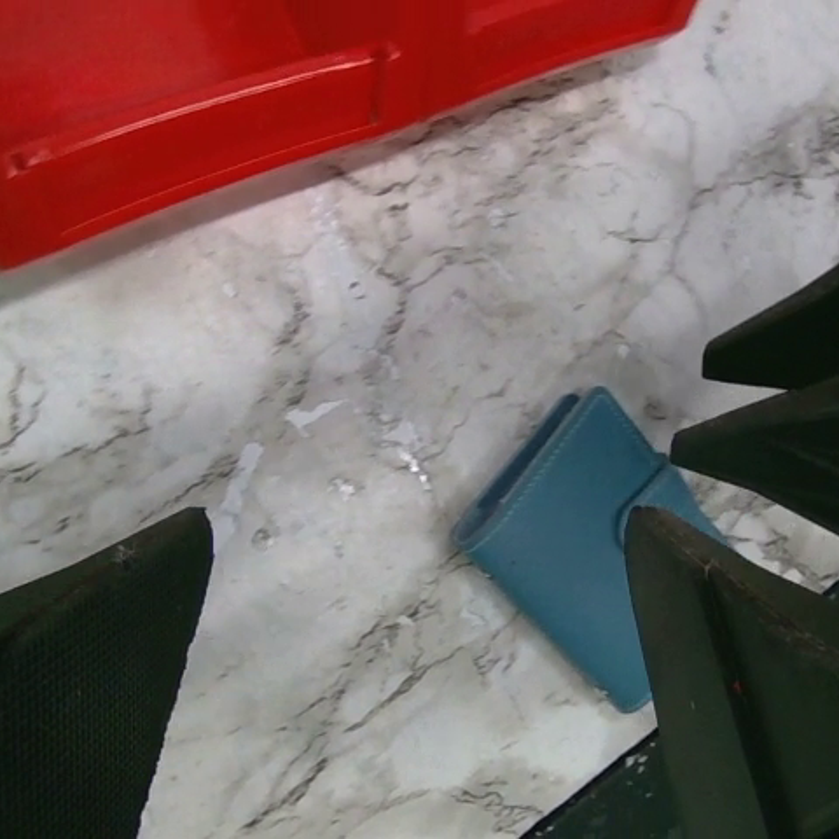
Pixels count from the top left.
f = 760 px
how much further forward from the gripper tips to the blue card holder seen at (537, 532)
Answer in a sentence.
The blue card holder seen at (537, 532) lies ahead of the gripper tips, along the gripper axis, by 5.7 centimeters.
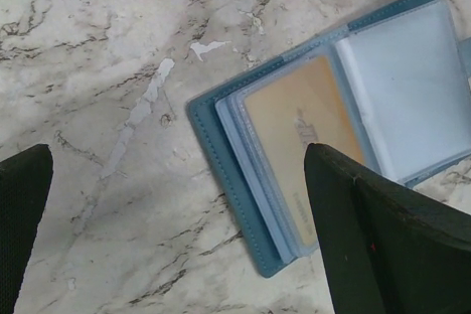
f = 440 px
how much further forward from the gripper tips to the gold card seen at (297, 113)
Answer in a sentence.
The gold card seen at (297, 113) lies ahead of the gripper tips, along the gripper axis, by 5.4 centimeters.
